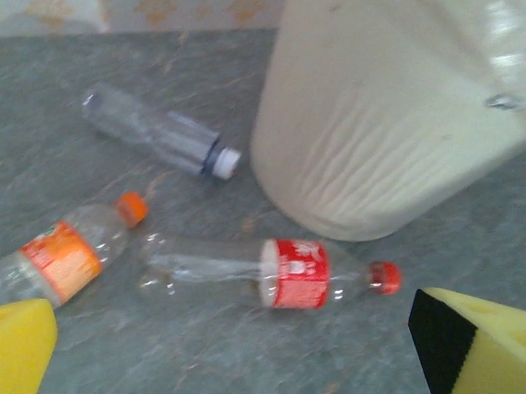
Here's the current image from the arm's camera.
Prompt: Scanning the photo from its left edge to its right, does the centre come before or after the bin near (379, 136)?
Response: before

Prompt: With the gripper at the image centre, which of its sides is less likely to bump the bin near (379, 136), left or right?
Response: left

